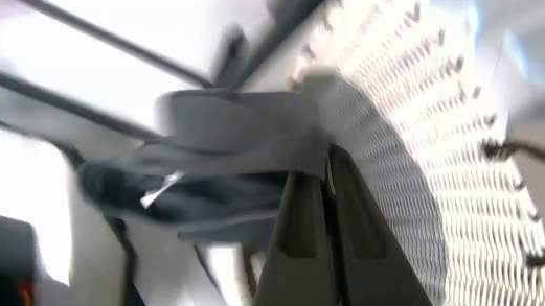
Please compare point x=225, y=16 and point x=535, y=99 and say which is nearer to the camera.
point x=225, y=16
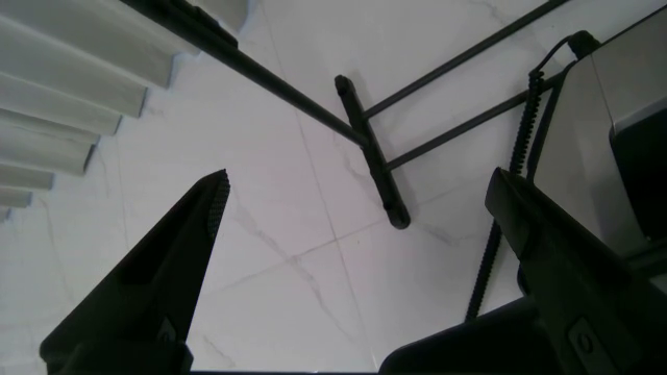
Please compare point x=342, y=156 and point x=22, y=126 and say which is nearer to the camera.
point x=342, y=156
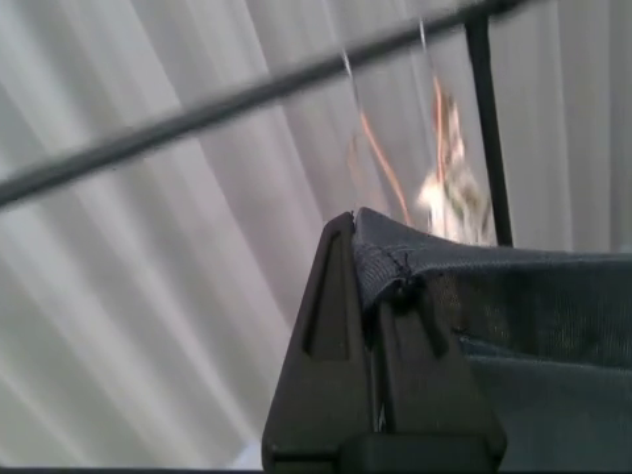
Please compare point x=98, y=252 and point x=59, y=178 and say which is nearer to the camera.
point x=59, y=178
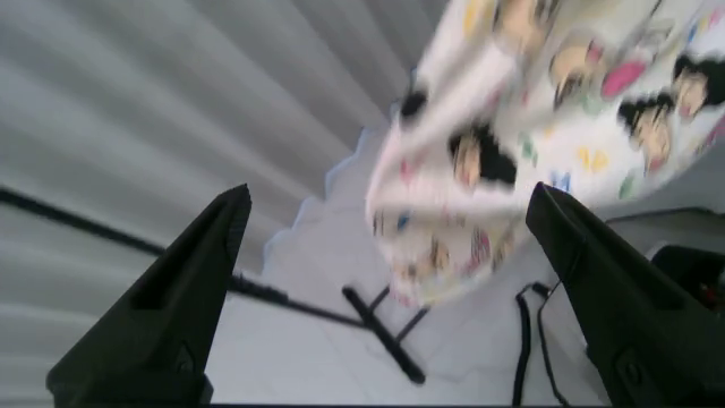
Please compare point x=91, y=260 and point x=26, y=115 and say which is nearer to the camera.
point x=26, y=115
